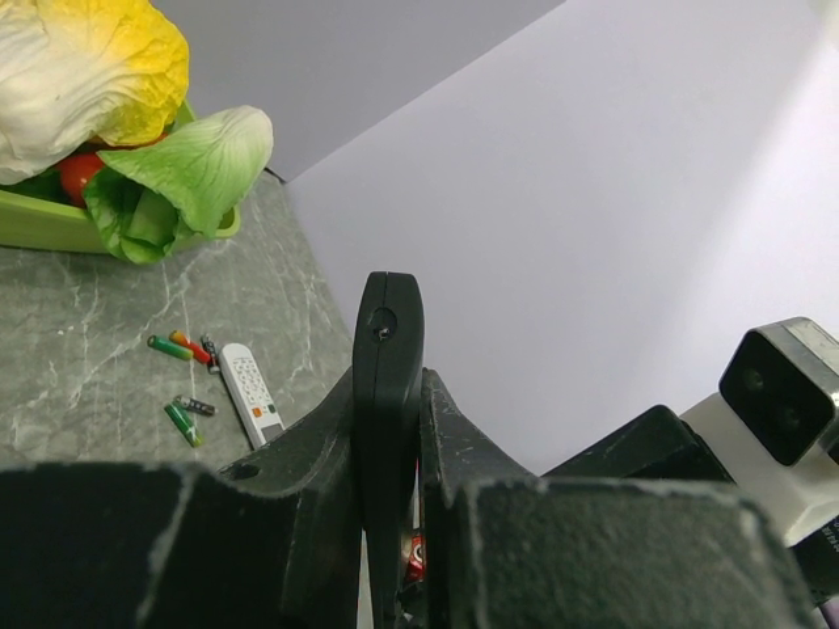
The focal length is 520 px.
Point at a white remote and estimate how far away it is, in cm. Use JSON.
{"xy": [254, 405], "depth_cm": 50.8}
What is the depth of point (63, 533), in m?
0.03
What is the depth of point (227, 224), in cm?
52.8
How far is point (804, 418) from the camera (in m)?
0.18
